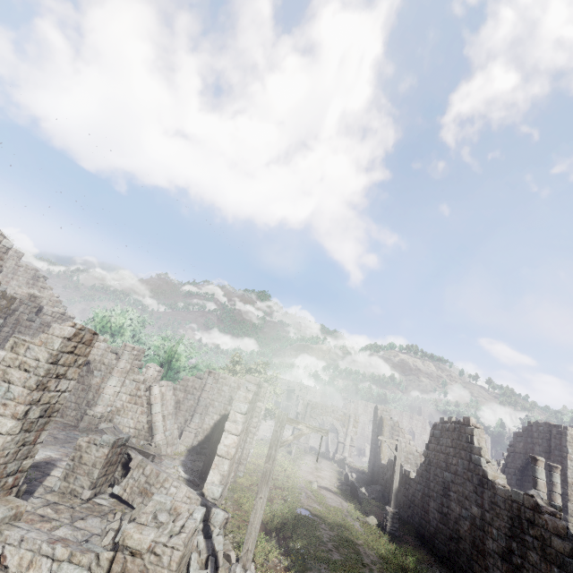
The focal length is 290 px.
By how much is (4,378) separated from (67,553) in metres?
4.25

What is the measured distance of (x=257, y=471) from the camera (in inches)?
787

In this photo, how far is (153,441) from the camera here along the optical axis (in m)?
18.8

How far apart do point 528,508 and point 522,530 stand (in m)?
0.86

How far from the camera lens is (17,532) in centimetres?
626

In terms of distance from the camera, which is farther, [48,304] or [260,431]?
[260,431]

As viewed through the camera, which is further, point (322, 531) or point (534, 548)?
point (322, 531)

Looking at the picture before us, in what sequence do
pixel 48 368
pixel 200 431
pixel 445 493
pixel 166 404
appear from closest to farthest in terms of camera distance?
1. pixel 48 368
2. pixel 445 493
3. pixel 166 404
4. pixel 200 431

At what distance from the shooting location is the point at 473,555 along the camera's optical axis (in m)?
12.5

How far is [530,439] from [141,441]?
96.4ft

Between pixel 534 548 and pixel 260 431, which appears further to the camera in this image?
pixel 260 431

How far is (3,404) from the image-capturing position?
686 cm

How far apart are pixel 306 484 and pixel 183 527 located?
1637cm

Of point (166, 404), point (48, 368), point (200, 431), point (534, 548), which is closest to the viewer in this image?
point (48, 368)

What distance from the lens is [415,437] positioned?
63188mm

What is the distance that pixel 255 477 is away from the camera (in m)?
18.4

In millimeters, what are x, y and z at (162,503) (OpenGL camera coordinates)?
(-3067, -5370, -7086)

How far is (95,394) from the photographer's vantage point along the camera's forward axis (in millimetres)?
20375

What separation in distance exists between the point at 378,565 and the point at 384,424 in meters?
17.3

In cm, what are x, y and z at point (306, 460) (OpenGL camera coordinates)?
(205, -1770, -2912)

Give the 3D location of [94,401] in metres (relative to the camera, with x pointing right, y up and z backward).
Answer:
(-13.39, -8.02, -19.97)

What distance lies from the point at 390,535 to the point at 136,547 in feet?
48.9

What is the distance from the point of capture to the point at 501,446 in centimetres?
7300
